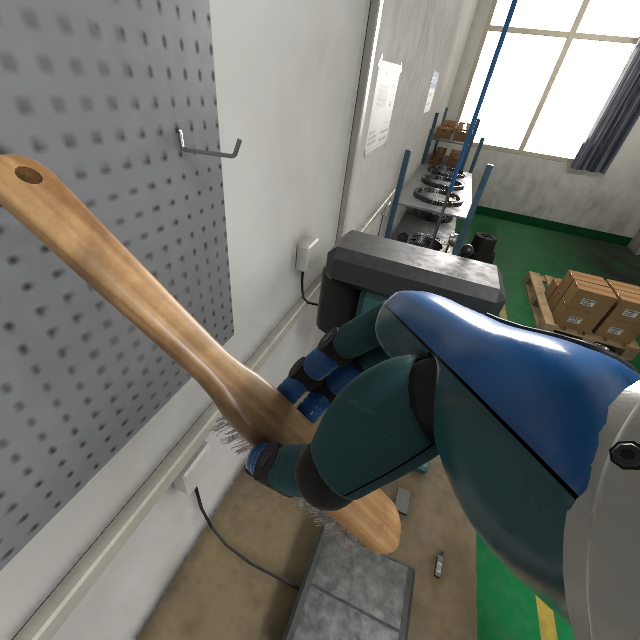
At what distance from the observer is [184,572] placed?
0.789 meters

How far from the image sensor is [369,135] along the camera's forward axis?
1.251 metres

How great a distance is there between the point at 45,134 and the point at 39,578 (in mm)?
518

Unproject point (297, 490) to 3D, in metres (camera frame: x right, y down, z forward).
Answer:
(-0.008, 0.058, 0.108)

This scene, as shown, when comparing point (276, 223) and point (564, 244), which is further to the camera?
point (564, 244)

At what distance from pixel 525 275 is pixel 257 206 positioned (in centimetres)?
458.1

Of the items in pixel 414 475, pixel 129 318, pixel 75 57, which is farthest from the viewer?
pixel 414 475

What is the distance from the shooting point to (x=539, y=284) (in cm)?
372.3

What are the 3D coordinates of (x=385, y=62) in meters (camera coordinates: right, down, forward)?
(0.236, -0.928, 1.152)

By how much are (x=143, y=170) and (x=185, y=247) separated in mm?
114

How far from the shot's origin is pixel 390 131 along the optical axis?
1616mm

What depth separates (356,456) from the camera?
8.7cm

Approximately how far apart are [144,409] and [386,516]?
0.400 m

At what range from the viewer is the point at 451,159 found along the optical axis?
4503 mm

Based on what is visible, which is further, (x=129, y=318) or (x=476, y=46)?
(x=476, y=46)

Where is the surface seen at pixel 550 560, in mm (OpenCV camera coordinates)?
(35, 37, 49)

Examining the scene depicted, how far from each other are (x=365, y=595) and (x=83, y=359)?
75.6 cm

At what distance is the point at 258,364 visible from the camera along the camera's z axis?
81.3 centimetres

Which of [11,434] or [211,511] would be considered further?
[211,511]

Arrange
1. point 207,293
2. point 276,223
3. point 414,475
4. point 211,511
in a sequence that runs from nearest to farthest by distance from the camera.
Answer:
1. point 207,293
2. point 276,223
3. point 211,511
4. point 414,475

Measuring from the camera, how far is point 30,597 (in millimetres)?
402

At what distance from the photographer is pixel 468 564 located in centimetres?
86.7

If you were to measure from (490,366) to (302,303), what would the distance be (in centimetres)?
96.3
